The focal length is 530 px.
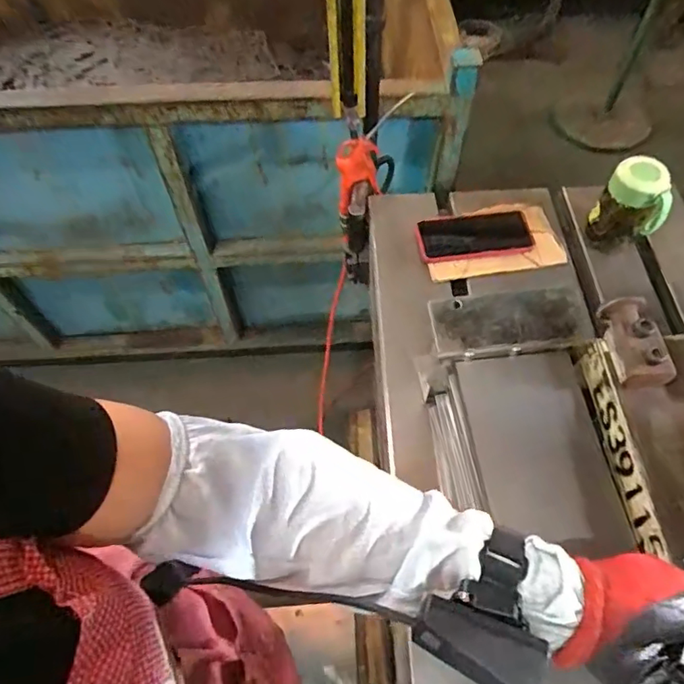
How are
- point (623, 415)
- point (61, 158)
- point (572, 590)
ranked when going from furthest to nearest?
1. point (61, 158)
2. point (623, 415)
3. point (572, 590)

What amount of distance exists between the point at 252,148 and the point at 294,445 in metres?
0.90

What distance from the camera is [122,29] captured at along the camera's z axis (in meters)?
1.76

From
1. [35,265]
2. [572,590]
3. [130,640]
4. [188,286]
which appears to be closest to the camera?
[130,640]

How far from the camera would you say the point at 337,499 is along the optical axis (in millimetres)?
329

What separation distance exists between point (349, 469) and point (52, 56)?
1875mm

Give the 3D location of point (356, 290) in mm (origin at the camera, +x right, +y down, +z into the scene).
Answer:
(44, -160, 1642)

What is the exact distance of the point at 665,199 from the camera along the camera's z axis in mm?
687

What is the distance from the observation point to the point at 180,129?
40.52 inches

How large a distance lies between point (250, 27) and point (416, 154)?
3.412 feet

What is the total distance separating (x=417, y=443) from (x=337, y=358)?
117.2 cm

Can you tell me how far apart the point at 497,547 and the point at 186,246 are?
1.19 m

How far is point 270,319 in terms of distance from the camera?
5.533ft

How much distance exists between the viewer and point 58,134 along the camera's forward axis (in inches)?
41.78

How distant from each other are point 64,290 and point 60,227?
348 mm

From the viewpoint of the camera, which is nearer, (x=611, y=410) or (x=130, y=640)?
(x=130, y=640)

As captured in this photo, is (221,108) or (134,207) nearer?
(221,108)

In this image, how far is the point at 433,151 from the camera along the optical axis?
3.638ft

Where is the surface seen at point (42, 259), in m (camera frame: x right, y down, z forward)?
(-0.722, -0.199, 1.276)

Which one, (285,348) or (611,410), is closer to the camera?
(611,410)

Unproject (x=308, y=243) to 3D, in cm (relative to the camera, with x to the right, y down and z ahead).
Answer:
(-8.5, -25.0, 134.6)

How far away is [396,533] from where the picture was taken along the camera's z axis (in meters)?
0.33

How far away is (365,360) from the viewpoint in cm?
186.4
